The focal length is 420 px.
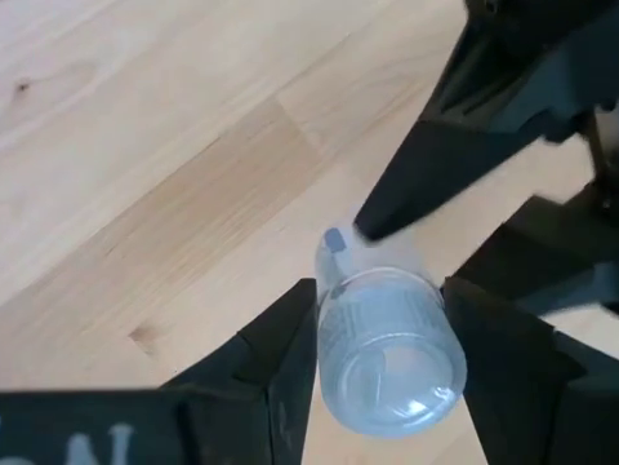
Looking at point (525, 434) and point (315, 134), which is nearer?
point (525, 434)

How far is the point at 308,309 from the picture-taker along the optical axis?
89mm

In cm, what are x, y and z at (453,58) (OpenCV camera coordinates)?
(4.0, -4.9, 11.4)

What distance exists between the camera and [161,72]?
0.198m

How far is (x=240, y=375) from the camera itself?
6.2cm

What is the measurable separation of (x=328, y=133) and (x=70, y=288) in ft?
0.478

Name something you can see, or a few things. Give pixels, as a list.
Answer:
- clear bottle (387,355)

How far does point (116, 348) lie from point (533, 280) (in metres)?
0.193

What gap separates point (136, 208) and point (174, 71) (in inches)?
2.63

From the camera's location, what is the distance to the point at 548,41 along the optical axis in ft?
0.300

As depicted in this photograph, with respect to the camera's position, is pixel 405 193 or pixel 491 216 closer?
pixel 405 193

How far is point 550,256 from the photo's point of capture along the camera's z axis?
0.122m

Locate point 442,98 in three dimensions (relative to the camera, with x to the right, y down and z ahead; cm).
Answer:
(3.5, -3.5, 10.7)

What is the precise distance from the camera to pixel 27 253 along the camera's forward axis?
0.201 meters

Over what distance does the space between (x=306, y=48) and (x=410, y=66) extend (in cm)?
5.7

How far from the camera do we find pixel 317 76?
0.211 metres

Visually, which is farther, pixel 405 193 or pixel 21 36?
pixel 21 36

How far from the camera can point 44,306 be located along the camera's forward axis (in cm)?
20.6
